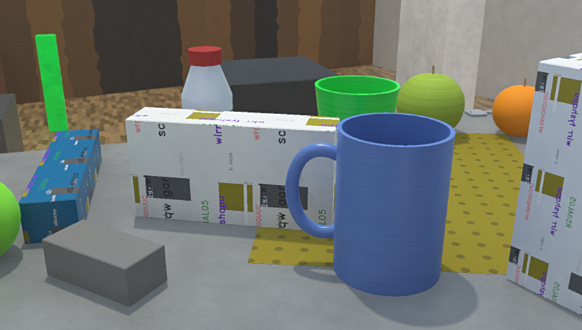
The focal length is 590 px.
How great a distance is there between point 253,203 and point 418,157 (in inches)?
6.74

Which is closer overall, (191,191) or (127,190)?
(191,191)

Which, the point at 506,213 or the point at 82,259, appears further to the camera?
the point at 506,213

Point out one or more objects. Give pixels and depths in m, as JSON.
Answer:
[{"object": "mug", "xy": [383, 200], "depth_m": 0.377}, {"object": "box", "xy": [61, 185], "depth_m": 0.490}]

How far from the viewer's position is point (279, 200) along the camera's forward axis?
1.592 ft

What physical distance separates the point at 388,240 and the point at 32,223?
0.919ft

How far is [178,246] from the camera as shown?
467mm

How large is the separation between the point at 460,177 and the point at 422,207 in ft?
0.803

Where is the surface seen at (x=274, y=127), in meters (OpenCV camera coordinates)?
(-0.013, -0.030, 0.464)

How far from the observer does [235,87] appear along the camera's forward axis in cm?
176.2

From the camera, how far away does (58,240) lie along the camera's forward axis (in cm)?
41.3

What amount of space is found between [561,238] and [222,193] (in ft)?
0.854

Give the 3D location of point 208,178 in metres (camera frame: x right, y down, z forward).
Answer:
(-0.069, 0.011, 0.490)

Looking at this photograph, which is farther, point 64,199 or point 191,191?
point 191,191

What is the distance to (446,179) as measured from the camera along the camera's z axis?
0.387 meters

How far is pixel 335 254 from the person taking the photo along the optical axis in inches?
16.75

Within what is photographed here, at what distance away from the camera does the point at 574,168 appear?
36.3cm

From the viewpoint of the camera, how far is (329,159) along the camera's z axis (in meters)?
0.465
